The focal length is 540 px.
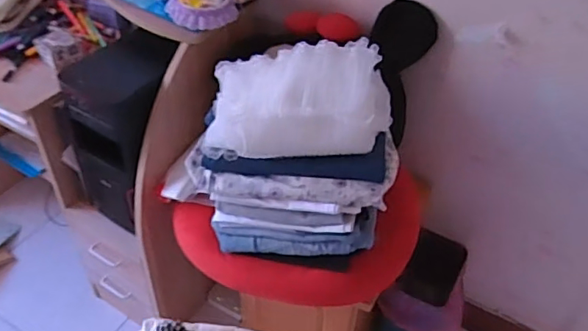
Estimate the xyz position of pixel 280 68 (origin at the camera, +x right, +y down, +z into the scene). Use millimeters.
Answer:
(-26, -183, 999)

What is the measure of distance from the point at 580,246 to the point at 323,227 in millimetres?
684

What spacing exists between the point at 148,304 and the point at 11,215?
87.6 cm

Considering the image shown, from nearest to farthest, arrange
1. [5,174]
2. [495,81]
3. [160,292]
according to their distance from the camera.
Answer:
[495,81], [160,292], [5,174]

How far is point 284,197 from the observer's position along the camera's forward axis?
38.65 inches

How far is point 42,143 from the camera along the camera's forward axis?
1261 millimetres

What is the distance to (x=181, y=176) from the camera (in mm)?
1149

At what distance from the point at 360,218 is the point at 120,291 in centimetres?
85.7

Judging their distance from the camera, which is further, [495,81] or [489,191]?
[489,191]

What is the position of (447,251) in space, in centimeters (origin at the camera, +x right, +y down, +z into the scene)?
(42.4, 23.6, 150.6)

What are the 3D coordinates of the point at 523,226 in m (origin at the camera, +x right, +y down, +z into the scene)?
(0.570, 0.149, 1.352)

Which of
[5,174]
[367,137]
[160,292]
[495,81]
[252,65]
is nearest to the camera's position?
[367,137]

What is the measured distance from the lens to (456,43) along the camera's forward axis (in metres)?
1.14

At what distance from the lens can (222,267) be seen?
1166mm

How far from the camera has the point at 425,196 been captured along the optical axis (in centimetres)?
141.7

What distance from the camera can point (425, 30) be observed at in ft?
3.81

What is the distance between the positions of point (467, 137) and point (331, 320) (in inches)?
21.87

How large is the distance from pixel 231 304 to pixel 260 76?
935 mm

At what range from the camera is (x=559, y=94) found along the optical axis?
109.9 centimetres

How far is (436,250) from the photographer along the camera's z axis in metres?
1.52

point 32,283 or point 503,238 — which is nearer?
point 503,238

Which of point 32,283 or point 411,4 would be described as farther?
point 32,283

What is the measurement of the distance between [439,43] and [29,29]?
1.03 m
